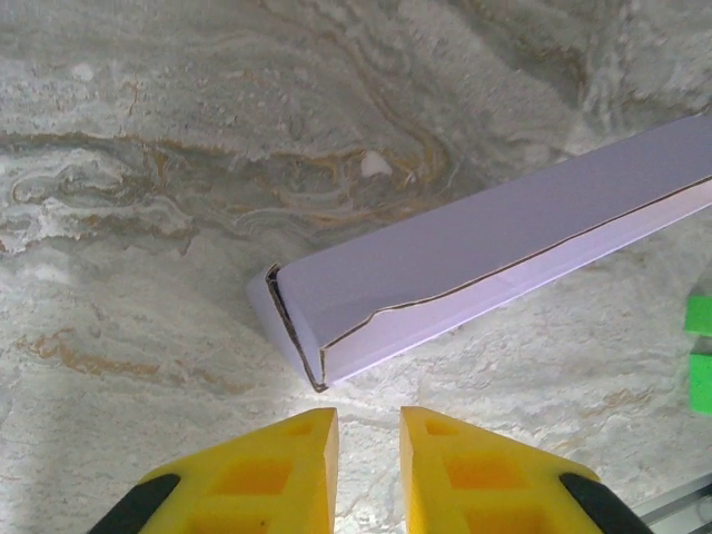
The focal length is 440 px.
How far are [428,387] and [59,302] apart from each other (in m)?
0.229

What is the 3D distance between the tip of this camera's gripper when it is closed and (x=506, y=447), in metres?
0.032

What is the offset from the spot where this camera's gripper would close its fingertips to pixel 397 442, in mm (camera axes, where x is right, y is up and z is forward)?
(23, -81, 195)

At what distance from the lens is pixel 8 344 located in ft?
0.749

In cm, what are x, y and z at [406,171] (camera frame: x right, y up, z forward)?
(3.1, 6.6, 30.2)

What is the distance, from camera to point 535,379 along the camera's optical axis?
1.060ft

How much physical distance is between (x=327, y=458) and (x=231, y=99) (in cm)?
25.1

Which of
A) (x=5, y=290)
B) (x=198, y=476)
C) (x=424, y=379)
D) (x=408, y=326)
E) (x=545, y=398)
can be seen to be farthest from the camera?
(x=545, y=398)

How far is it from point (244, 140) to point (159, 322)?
0.394 feet

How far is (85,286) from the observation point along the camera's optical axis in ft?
0.789

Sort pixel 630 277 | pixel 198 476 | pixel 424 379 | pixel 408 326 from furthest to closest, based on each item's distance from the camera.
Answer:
pixel 630 277
pixel 424 379
pixel 408 326
pixel 198 476

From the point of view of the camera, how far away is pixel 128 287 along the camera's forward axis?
247mm

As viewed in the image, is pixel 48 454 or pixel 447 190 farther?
pixel 447 190

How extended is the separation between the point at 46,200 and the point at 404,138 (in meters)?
0.220

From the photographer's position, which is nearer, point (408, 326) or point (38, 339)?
point (408, 326)

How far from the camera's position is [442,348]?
30.2cm

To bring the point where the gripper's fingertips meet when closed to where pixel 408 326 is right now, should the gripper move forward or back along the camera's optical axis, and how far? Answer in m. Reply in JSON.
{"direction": "forward", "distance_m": 0.053}

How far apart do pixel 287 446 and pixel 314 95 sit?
25.7cm

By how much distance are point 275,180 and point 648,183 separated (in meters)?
0.199

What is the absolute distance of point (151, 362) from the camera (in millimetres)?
248

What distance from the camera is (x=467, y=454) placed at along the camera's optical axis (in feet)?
0.230

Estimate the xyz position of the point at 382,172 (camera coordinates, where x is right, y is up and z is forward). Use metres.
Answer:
(0.014, 0.064, 0.296)

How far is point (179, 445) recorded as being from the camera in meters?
0.250

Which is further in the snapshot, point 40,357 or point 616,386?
point 616,386

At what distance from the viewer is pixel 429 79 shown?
31.1 centimetres

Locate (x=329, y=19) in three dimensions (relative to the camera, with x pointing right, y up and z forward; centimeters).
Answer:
(-2.1, 16.7, 29.2)

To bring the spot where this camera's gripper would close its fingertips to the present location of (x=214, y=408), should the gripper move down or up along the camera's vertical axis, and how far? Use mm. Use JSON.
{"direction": "down", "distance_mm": 48}
